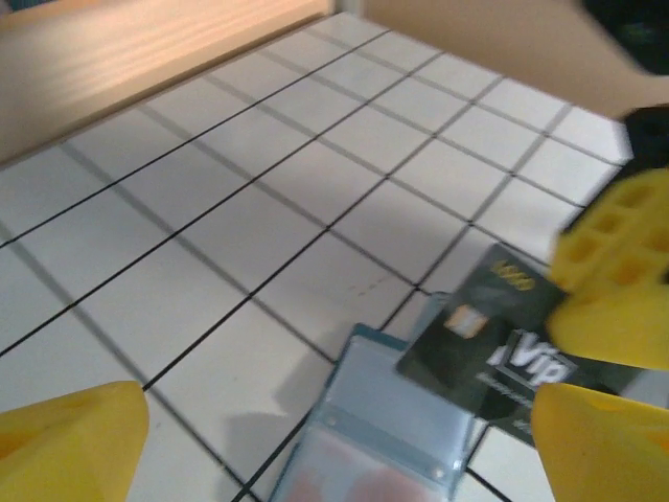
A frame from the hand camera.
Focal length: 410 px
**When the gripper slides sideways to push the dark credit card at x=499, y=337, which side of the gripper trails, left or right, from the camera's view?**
left

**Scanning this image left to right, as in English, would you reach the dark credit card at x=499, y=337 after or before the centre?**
after

